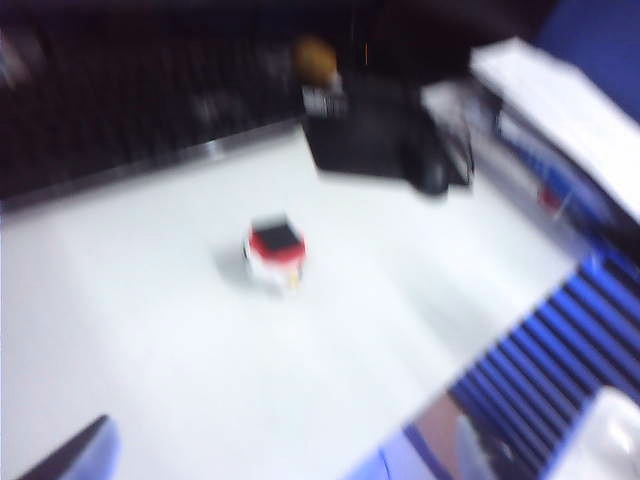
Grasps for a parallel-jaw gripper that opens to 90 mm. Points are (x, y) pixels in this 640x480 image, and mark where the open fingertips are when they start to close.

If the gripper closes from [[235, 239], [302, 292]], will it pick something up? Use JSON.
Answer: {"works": true}

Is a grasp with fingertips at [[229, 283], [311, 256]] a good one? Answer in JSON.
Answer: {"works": true}

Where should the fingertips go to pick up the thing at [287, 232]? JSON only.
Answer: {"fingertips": [[228, 246], [309, 280]]}

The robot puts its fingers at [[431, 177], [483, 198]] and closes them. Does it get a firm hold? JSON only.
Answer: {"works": false, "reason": "finger_hits_object"}

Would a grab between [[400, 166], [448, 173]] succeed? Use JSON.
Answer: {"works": true}

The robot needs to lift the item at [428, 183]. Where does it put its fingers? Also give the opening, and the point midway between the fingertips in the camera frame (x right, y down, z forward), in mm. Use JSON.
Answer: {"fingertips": [[398, 159], [451, 181]], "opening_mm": 82, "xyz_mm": [135, -98, 633]}

